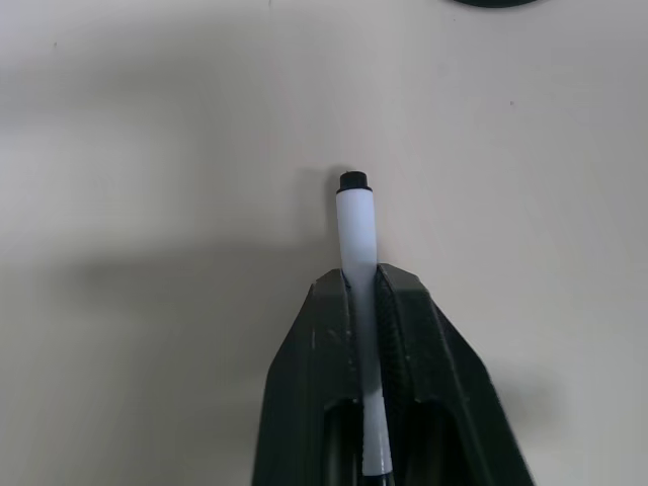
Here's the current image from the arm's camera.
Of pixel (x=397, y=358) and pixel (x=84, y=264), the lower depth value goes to pixel (x=397, y=358).
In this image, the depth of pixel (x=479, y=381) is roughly 6.2cm.
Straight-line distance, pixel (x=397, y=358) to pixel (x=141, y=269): 6.8cm.
